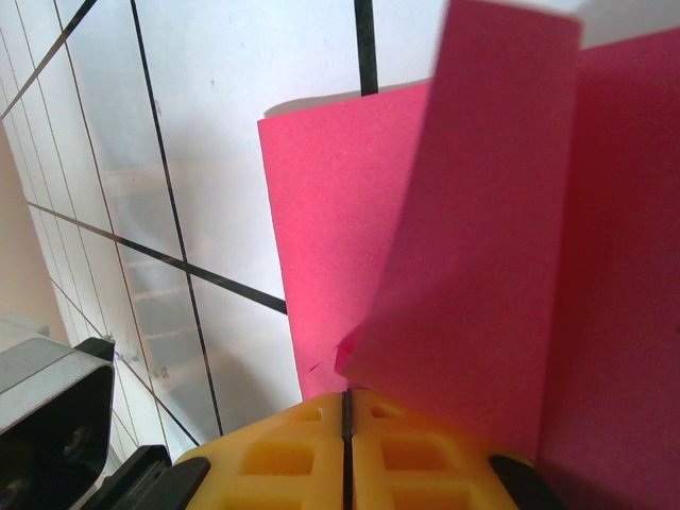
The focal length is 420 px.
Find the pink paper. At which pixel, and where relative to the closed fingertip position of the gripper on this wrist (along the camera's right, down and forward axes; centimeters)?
(479,213), offset (1.8, -4.1, -3.4)

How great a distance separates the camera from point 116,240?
22.8 centimetres

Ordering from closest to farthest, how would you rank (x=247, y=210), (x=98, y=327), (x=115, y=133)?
1. (x=247, y=210)
2. (x=115, y=133)
3. (x=98, y=327)

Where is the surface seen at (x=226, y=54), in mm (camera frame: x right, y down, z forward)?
(-27, -48, 98)

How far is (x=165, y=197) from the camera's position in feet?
0.502

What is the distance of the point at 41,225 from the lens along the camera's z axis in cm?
47.8

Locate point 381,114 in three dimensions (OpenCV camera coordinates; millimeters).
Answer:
(7, -23, 67)

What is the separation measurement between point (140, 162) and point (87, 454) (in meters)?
0.105

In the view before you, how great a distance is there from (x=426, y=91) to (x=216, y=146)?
2.80 inches

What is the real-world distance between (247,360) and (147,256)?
8.6 cm

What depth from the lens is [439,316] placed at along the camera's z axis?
0.069 meters

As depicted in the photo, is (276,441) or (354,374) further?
(354,374)

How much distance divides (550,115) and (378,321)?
4.6 centimetres

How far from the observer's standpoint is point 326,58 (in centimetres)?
7.5

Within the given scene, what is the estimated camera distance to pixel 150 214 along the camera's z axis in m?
0.171

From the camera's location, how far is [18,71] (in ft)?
1.065

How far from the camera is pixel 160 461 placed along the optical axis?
168 millimetres

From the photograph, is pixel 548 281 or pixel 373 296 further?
pixel 373 296
